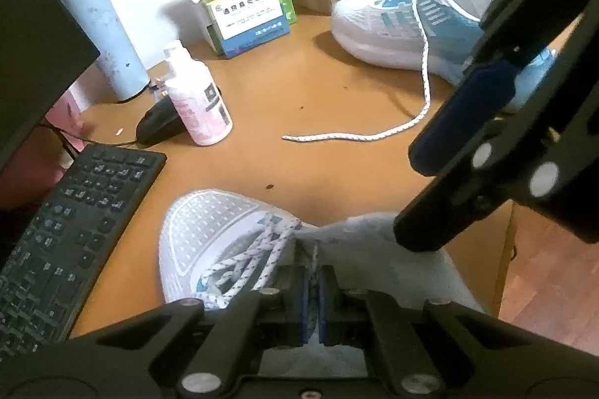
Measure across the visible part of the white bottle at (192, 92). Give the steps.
Physical size ~ 4.4 cm
Edge pixels: (172, 102), (214, 82)
Size in the image = sqrt((214 - 172)**2 + (102 - 82)**2) = 47 px
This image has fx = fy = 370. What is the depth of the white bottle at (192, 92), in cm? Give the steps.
Depth = focal length * physical size / size in the image = 370 * 4.4 / 47 = 34.6 cm
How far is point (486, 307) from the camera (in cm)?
20.1
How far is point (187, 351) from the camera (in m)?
0.077
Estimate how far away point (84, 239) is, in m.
0.291
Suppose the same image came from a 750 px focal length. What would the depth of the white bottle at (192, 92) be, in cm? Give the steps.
Depth = focal length * physical size / size in the image = 750 * 4.4 / 47 = 70.2 cm
